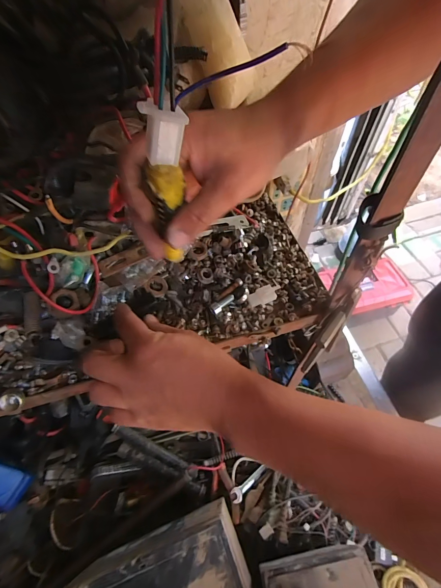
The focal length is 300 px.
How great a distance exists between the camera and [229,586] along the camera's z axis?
1.217 feet

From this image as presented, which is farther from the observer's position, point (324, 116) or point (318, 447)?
point (324, 116)

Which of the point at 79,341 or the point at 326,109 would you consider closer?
the point at 326,109

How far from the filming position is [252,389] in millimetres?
212

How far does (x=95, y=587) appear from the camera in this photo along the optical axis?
37.3 cm

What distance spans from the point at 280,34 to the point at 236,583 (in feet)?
2.39

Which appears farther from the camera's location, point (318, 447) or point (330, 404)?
point (330, 404)

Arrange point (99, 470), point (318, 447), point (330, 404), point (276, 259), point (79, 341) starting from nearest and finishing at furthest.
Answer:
point (318, 447), point (330, 404), point (79, 341), point (276, 259), point (99, 470)

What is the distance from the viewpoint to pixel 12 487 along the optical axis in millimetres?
490

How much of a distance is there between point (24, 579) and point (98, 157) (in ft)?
2.29

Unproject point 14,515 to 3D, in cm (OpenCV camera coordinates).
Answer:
(-35.5, 38.1, 51.7)

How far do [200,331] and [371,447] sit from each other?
7.32 inches

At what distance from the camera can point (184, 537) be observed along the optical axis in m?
0.40

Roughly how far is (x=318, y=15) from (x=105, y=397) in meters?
0.56

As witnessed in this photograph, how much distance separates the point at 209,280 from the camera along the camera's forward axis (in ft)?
1.08

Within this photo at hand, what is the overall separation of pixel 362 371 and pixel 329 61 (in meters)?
0.68

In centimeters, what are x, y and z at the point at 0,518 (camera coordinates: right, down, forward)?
(-36.7, 37.5, 50.2)

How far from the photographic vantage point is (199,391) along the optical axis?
0.22m

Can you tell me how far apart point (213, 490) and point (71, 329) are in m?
0.45

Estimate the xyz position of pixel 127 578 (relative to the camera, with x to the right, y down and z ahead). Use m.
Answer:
(-0.117, 0.355, 0.375)

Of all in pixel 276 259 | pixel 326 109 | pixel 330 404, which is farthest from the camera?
pixel 276 259

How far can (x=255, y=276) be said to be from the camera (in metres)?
0.34

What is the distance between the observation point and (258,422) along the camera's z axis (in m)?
0.20
